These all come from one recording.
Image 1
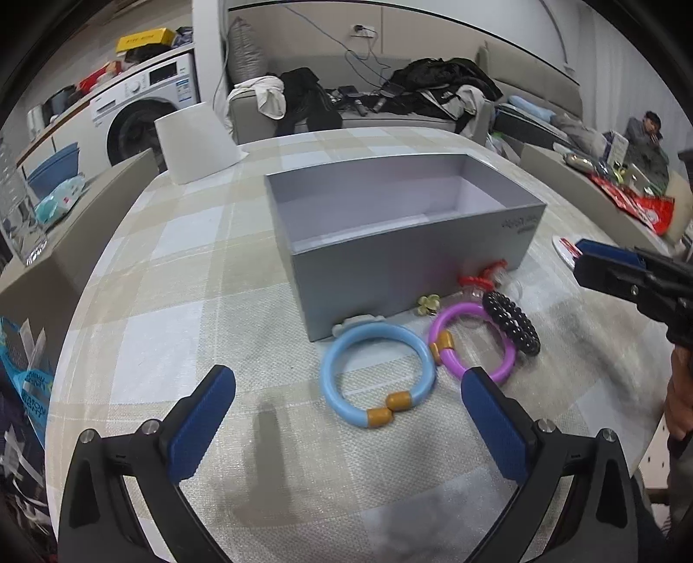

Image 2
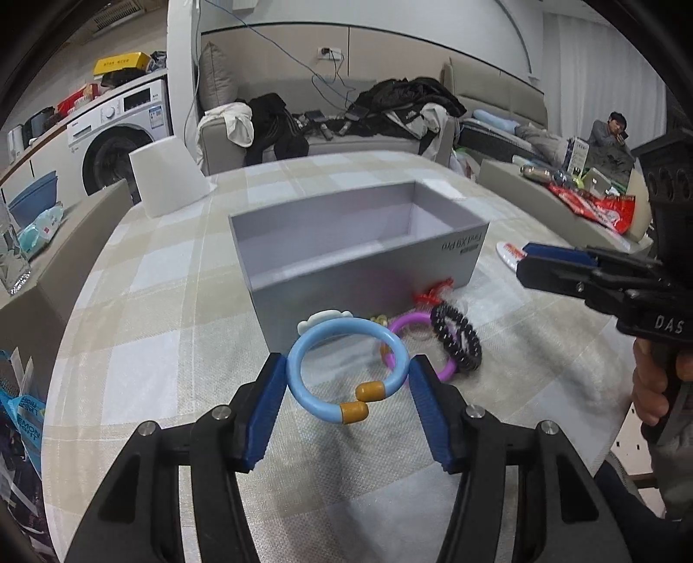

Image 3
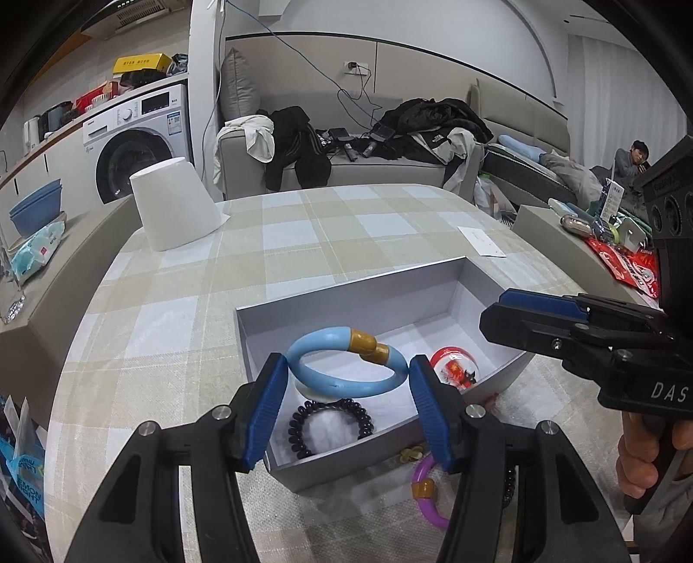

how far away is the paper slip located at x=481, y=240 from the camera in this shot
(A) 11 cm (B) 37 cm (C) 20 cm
(B)

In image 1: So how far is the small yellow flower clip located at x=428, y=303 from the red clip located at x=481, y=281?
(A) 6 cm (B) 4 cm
(B)

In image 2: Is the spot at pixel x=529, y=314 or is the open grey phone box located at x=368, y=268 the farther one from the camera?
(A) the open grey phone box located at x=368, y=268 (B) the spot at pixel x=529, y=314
(B)

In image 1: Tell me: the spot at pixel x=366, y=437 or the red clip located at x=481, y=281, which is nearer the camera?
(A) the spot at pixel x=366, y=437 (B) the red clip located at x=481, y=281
(A)

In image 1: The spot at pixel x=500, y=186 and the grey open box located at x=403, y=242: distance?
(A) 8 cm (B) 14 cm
(B)

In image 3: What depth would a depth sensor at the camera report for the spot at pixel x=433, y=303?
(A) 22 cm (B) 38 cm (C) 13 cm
(A)

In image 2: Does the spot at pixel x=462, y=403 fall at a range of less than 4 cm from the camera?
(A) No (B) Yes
(A)

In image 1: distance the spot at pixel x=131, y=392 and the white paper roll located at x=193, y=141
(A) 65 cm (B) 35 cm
(B)

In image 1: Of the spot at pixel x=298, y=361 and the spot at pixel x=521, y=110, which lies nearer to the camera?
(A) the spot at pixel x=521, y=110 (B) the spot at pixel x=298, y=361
(B)

